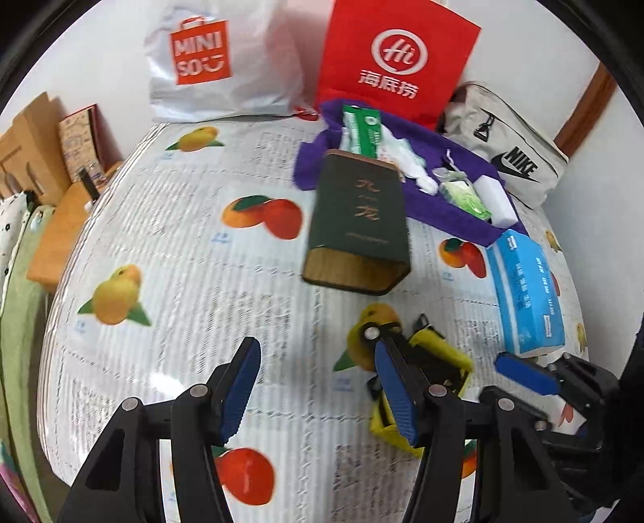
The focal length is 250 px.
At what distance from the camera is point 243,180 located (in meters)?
0.26

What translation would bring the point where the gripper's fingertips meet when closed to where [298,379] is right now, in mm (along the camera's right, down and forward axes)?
(-15, 43, 51)

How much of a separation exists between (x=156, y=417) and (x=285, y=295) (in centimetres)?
15.7

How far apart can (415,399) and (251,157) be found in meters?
0.31

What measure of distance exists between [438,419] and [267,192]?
25.9 cm

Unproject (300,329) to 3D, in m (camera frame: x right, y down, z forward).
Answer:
(-0.014, 0.041, 0.201)

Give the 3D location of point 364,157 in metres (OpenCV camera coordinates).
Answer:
(0.046, -0.120, 0.220)

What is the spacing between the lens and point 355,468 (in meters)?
0.15

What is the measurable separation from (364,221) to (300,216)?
0.09 metres

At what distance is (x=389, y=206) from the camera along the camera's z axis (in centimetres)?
19.5

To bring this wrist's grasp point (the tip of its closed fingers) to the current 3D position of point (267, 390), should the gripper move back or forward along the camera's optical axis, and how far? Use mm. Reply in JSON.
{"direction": "forward", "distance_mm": 43}

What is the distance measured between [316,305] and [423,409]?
15.1cm

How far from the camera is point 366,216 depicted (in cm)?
18.4

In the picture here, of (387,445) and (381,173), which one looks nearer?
(387,445)

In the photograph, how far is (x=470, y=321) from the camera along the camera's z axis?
0.779 feet

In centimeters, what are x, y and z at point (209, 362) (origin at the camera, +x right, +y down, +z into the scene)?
(-8.5, 6.5, 17.3)

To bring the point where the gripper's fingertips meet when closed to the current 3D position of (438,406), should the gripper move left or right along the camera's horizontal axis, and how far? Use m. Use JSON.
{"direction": "right", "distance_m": 0.040}

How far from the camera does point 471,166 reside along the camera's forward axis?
0.37m

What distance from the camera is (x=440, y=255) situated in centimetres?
26.8

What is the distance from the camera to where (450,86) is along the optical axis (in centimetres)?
27.3

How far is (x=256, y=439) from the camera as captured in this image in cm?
15.5

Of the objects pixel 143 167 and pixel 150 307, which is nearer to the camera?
pixel 150 307

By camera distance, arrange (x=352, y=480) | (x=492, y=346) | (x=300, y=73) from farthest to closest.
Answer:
(x=300, y=73) > (x=492, y=346) > (x=352, y=480)

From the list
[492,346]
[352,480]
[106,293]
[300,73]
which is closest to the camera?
[352,480]

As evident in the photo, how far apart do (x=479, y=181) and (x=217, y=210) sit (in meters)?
0.37

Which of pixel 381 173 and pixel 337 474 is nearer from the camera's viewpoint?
pixel 337 474

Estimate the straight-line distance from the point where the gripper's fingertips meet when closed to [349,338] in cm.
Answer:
8.1
